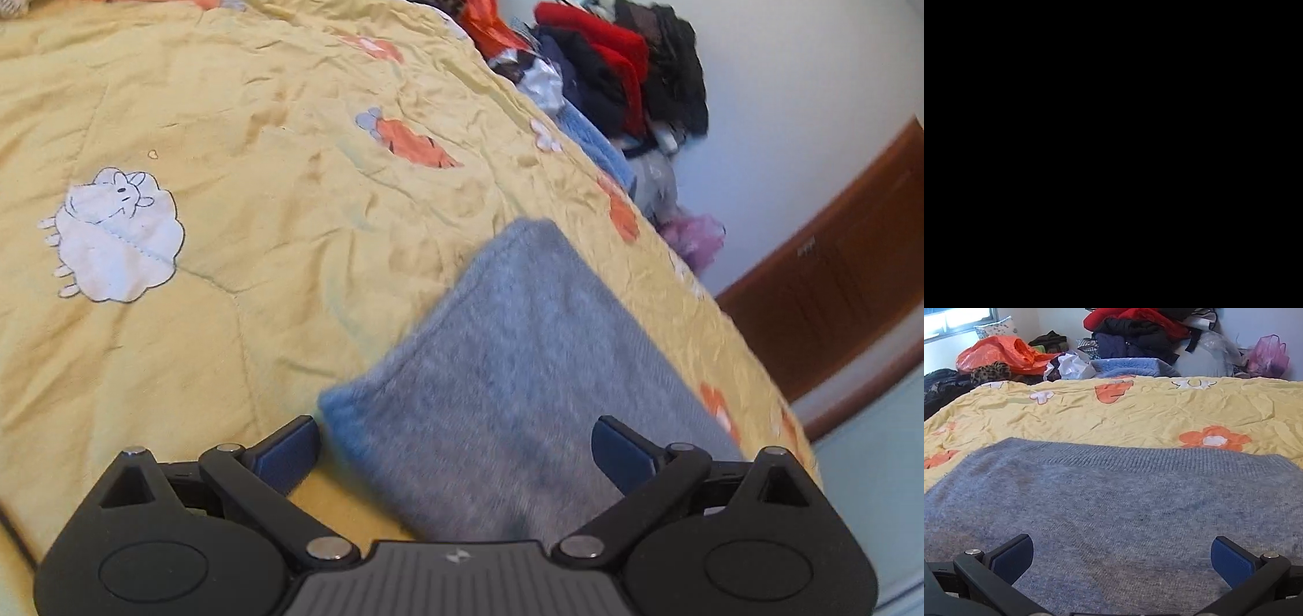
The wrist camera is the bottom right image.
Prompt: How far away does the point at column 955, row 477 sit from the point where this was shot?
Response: 30.6 cm

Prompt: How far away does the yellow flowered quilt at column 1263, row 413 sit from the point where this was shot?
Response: 41.6 cm

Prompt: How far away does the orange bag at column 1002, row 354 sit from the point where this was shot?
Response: 100.4 cm

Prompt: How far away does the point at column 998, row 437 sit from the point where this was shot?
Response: 45.9 cm

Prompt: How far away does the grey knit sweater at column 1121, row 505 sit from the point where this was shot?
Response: 24.4 cm

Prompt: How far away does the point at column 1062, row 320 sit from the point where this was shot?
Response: 261.7 cm

